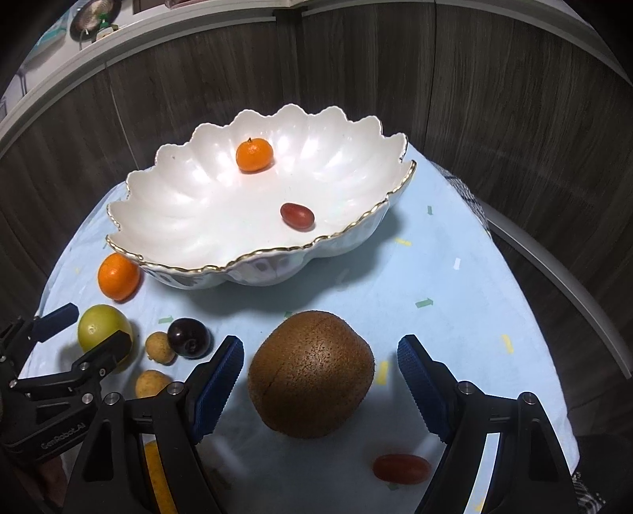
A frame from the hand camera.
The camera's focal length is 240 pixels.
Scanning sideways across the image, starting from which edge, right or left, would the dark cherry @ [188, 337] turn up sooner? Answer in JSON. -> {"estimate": "left"}
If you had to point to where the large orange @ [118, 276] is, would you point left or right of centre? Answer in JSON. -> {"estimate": "left"}
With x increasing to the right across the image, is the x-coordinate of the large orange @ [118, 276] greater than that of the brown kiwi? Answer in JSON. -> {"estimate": "no"}
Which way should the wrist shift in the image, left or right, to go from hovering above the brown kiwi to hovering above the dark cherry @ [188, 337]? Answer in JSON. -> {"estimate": "left"}
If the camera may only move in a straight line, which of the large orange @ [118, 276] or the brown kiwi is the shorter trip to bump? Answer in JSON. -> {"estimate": "the brown kiwi"}
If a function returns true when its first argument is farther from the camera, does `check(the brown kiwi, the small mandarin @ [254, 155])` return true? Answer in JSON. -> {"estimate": "no"}
